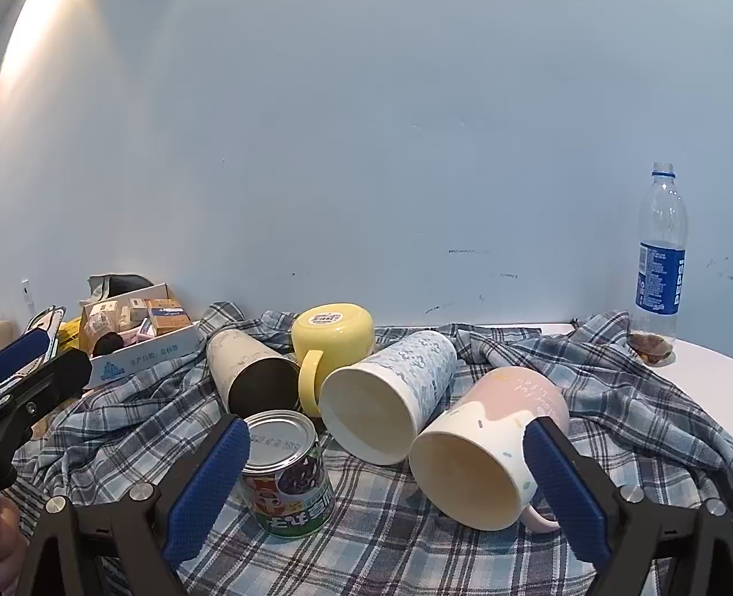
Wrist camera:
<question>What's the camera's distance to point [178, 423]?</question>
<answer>0.347 m</answer>
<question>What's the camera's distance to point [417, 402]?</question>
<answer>0.248 m</answer>
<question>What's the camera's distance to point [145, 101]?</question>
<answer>0.509 m</answer>
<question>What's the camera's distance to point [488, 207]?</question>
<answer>0.455 m</answer>
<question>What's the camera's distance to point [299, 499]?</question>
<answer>0.193 m</answer>
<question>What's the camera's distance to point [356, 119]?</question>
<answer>0.455 m</answer>
